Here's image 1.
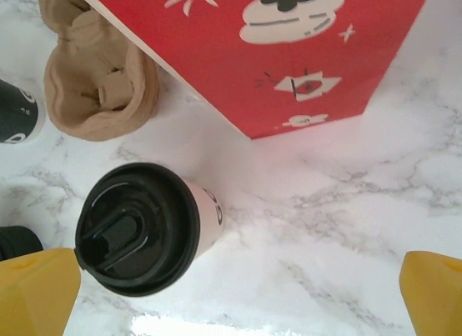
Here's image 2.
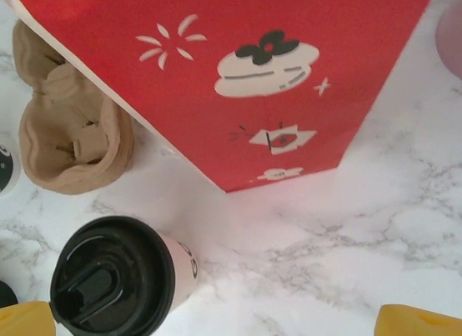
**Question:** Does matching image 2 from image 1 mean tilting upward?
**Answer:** yes

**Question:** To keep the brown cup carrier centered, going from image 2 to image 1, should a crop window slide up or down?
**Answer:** up

